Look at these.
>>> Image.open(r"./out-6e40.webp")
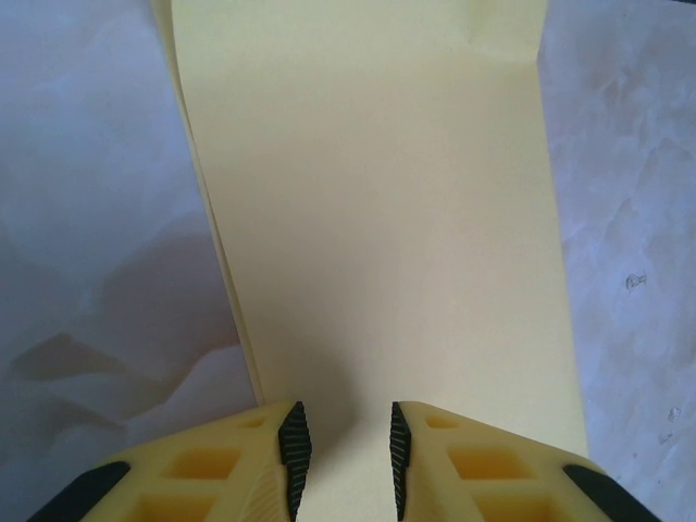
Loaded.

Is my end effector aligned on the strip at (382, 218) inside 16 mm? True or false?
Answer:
False
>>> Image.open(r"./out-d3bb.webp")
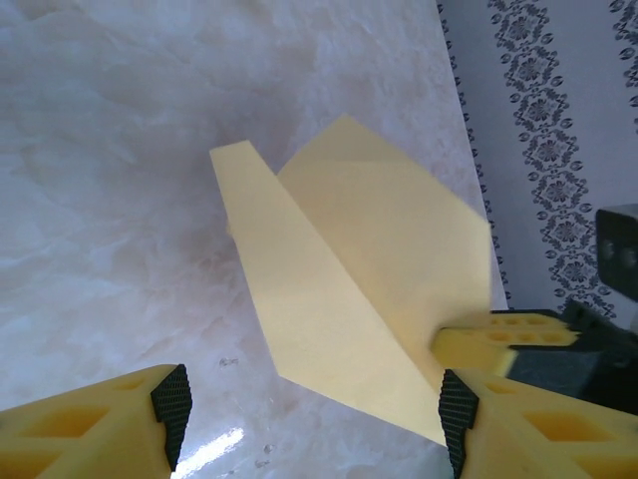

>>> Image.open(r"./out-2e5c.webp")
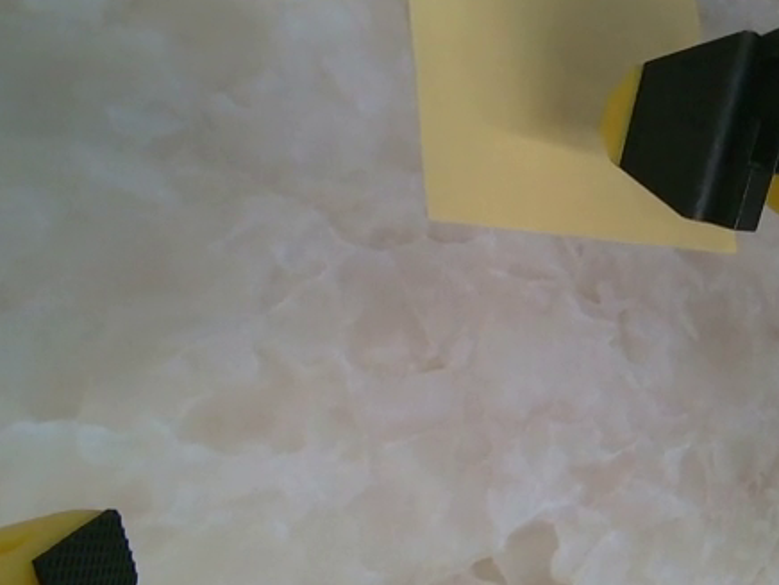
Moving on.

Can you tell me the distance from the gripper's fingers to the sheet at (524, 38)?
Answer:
About 244 mm
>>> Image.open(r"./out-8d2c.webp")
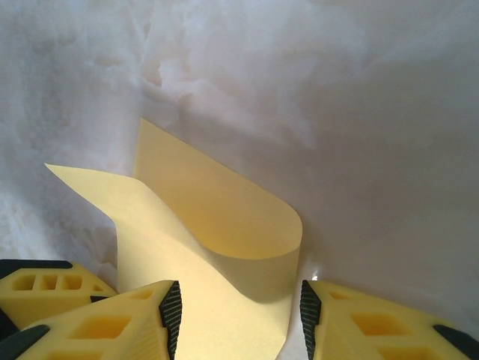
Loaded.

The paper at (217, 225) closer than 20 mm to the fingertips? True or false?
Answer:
False
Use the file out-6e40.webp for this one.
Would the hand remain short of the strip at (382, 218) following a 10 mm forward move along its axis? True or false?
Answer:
True
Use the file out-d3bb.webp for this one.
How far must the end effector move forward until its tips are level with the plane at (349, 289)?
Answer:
About 77 mm
